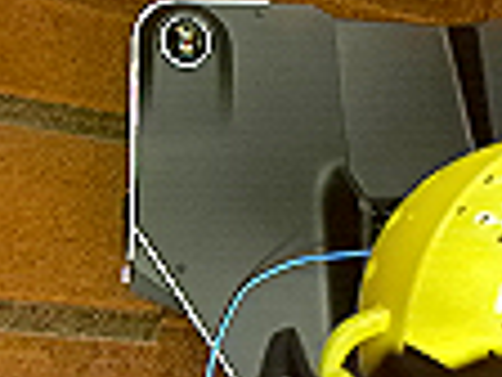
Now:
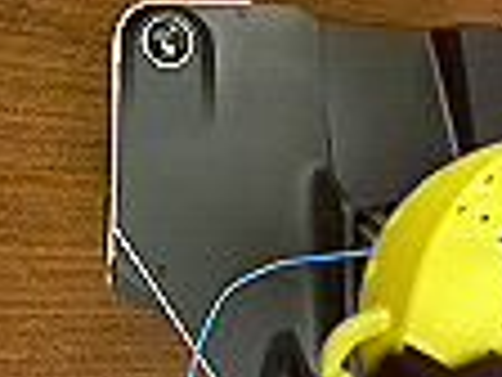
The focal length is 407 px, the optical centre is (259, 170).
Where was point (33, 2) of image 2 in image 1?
out of view
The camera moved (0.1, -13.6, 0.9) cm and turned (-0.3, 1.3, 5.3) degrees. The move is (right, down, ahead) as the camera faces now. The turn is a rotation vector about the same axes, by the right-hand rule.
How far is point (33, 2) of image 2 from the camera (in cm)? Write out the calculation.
Same point in image 1: out of view, so can't triangulate
Depth by eye ≈ 50.6 cm
